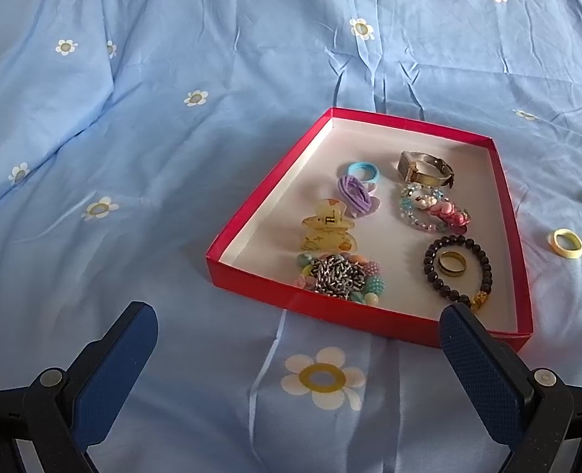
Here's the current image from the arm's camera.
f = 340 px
Would the blue flowered cover at (x=204, y=40) be farther from the viewpoint than the shallow red box at (x=512, y=232)?
Yes.
So how far away from us is the surface at (x=366, y=88) in this picture? Measure in millimetres. Number only.
526
which of the surface at (x=248, y=431) and the surface at (x=310, y=107) does the camera see from farther away
surface at (x=310, y=107)
Camera-to-surface at (x=505, y=45) range? Measure in millimetres. Number only.
475
